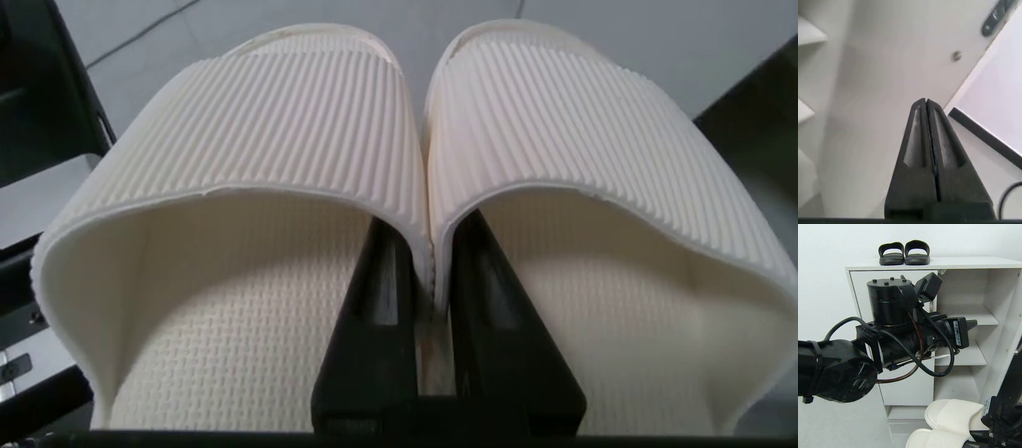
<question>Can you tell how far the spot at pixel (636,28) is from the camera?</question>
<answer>Close to 40.5 cm.</answer>
